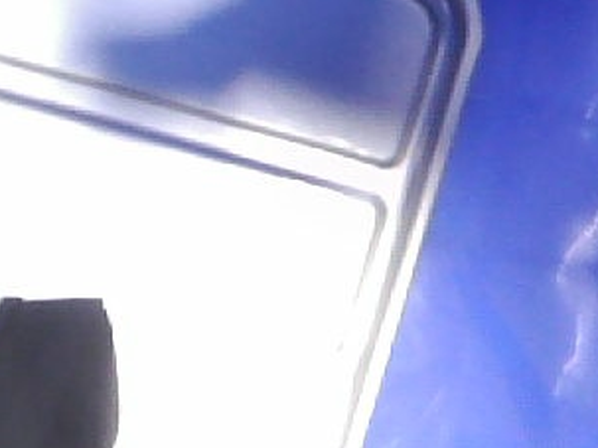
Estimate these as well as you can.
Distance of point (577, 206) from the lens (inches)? That's 8.8 inches.
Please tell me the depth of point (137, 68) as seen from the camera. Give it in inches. The depth is 9.0 inches.
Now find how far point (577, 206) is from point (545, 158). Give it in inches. approx 0.5 inches
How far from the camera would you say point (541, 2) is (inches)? About 8.8 inches from the camera.
